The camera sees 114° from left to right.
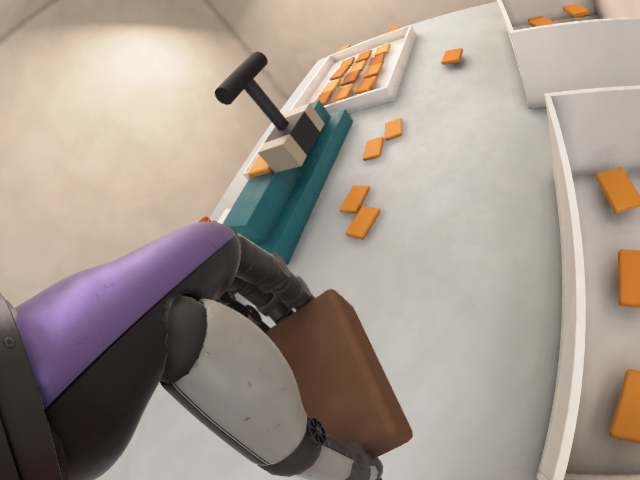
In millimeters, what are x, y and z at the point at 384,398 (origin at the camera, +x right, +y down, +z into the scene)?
(49, 119, 220)

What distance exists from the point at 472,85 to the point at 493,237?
0.590 meters

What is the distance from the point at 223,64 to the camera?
2789mm

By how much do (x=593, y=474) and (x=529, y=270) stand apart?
0.349 meters

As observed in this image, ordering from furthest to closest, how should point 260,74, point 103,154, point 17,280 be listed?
point 260,74
point 103,154
point 17,280

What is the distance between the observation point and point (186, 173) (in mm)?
2527

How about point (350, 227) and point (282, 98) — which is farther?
point (282, 98)

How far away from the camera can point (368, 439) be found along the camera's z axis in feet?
0.652

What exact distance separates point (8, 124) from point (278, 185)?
213.1 centimetres

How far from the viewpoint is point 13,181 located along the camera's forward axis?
142.0 centimetres

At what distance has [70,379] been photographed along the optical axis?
0.205 feet

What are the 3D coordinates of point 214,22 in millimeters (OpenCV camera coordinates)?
(-1081, -2229, 2664)

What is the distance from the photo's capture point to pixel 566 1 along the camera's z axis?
2.349ft

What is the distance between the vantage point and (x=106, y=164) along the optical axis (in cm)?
197.7

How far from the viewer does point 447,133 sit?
0.790 meters

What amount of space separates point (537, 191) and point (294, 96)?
1.444 metres

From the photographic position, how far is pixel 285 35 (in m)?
2.740

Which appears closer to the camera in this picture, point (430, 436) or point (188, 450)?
point (430, 436)

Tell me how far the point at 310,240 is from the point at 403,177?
11.41 inches

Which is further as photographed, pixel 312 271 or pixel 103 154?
pixel 103 154

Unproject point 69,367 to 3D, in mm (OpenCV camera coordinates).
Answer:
(-67, 34, 64)

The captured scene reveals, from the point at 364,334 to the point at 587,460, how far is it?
14.59 inches

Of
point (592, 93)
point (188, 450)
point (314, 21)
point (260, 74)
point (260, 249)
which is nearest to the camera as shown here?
point (260, 249)
